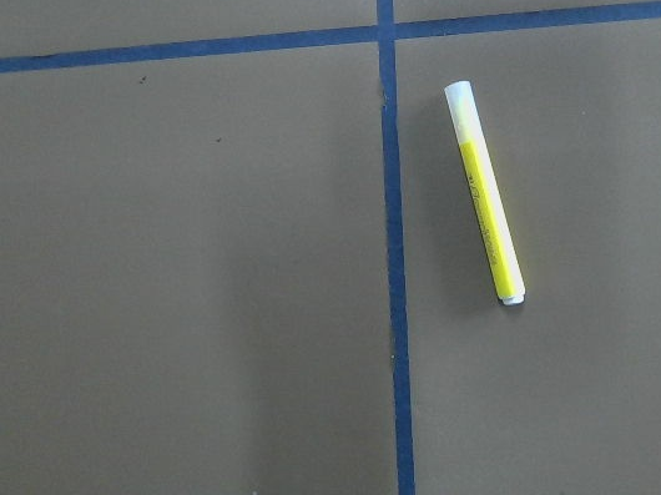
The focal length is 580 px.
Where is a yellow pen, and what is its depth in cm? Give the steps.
Pixel: (492, 220)
Edge pixels: (455, 82), (514, 304)
Size in pixels = √((514 - 455)² + (304 - 82)²) = 230 px
True size ≈ 13.3 cm
Distance = focal length · true size / size in pixels = 580 · 13.3 / 230 = 33.5 cm
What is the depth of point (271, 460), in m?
0.352
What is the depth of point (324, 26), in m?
0.362
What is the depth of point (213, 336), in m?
0.360
